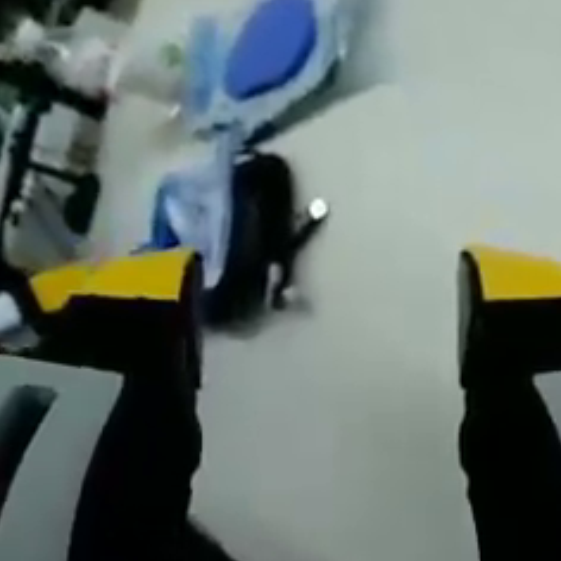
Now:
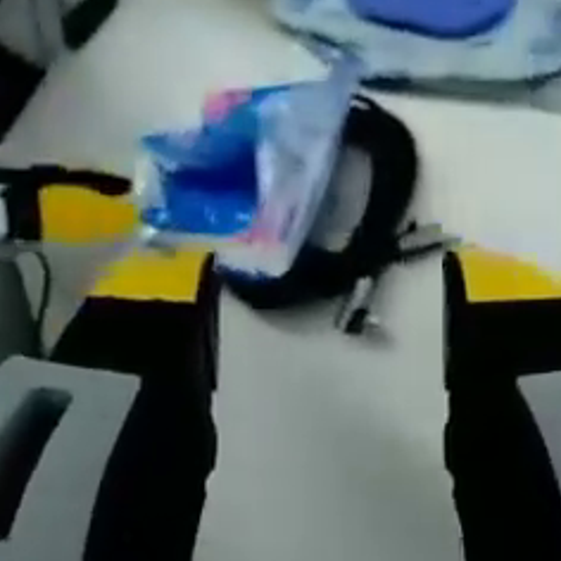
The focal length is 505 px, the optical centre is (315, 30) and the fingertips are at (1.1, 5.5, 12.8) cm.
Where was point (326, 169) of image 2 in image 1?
[222, 204]
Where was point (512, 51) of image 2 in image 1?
[316, 66]
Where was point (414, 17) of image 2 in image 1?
[264, 80]
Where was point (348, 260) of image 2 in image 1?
[258, 258]
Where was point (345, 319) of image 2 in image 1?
[270, 299]
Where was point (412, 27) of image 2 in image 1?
[265, 87]
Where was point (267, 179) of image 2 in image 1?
[188, 227]
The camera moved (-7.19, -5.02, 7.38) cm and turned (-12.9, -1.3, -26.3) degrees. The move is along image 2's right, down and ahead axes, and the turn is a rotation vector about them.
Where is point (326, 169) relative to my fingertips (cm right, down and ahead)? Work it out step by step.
In image 1: (222, 204)
Lens distortion: small
Without the rotation = (222, 204) rotated by (12.9, 1.3, 26.3) degrees = (197, 34)
Parallax in y = 34 - 169 = -135 px
Pixels from centre = 34 - 30 = 4 px
Depth = (focal length * move down - pixels from centre * move ahead) / parallax = (505 * (-5.02) - 4 * 7.38) / (-135) = (-2535.1 - 29.52) / (-135) = -2564.62 / (-135) = 19.0 cm
Right of the camera: about 0.4 cm
Down from the camera: about 5.4 cm
Offset = (right, down, depth) - fingertips = (0.4, 5.4, 19.0) - (1.1, 5.5, 12.8) = (-0.7, -0.1, 6.2) cm
Between the fingers? no
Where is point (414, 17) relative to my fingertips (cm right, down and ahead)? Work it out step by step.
In image 1: (264, 80)
Lens distortion: small
Without the rotation = (264, 80) rotated by (12.9, 1.3, 26.3) degrees = (284, -56)
Parallax in x = 284 - 414 = -130 px
Pixels from centre = 284 - 315 = -31 px
Depth = (focal length * move right - pixels from centre * move ahead) / parallax = (505 * (-7.19) - (-31) * 7.38) / (-130) = (-3630.95 - (-228.78)) / (-130) = -3402.17 / (-130) = 26.2 cm
Right of the camera = (x - centre x) * depth / focal length = (414 - 315) * 26.2 / 505 = 5.1 cm
Down from the camera = (y - centre y) * depth / focal length = (17 - 30) * 26.2 / 505 = -0.7 cm
Offset = (right, down, depth) - fingertips = (5.1, -0.7, 26.2) - (1.1, 5.5, 12.8) = (4.0, -6.2, 13.4) cm
Between the fingers? no
